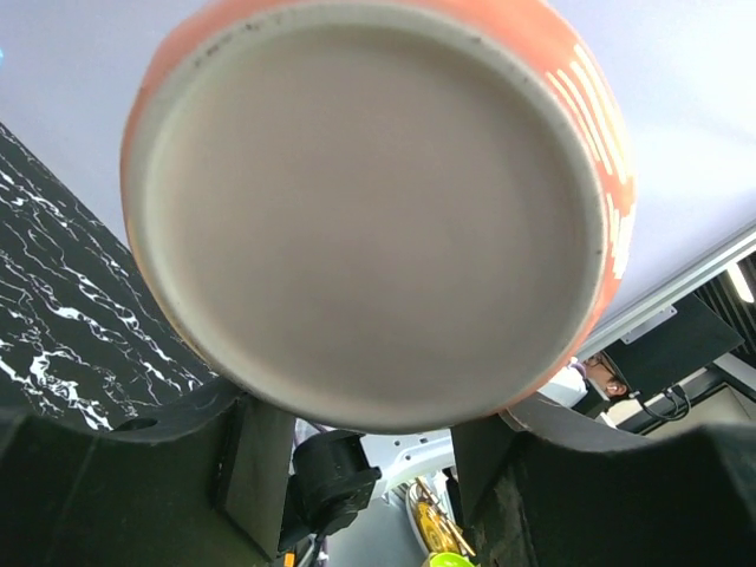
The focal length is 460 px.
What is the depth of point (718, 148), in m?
0.69
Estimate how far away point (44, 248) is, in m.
0.49
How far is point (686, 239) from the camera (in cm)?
74.9
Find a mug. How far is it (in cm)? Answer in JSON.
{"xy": [379, 194], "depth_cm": 7.3}
